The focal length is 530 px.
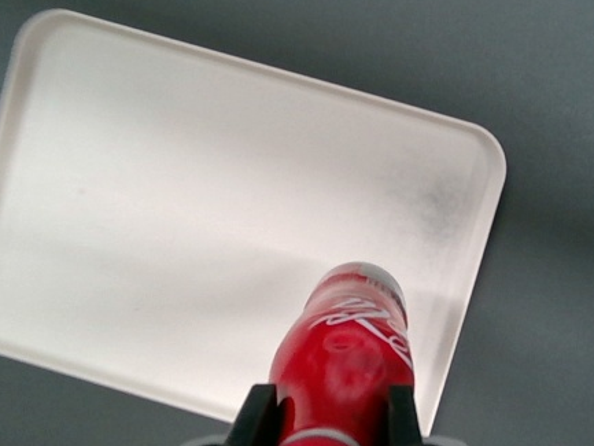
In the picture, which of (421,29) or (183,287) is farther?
(183,287)

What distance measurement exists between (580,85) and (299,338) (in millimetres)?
331

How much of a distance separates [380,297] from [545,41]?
29.1 centimetres

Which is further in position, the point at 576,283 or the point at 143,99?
the point at 143,99

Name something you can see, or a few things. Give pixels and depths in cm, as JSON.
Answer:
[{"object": "bottle", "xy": [345, 376], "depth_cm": 14.3}, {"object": "tray", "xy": [161, 191], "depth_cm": 41.9}]

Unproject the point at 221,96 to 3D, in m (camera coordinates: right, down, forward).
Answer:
(-0.056, -0.096, 0.411)

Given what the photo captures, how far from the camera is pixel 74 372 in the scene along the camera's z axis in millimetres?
431

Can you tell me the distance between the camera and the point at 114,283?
42.5 centimetres

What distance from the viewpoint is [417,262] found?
39.5 cm

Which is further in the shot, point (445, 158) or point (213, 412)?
point (213, 412)

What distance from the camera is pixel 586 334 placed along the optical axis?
381mm

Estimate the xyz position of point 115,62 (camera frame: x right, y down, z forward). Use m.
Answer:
(-0.137, -0.122, 0.421)

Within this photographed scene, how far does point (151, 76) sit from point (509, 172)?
28.2cm

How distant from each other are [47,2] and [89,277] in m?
0.213

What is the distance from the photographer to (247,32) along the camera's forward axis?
408 millimetres

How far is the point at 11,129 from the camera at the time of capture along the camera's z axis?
43.2cm

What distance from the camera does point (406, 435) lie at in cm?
11.6

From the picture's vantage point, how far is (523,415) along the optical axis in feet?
1.274
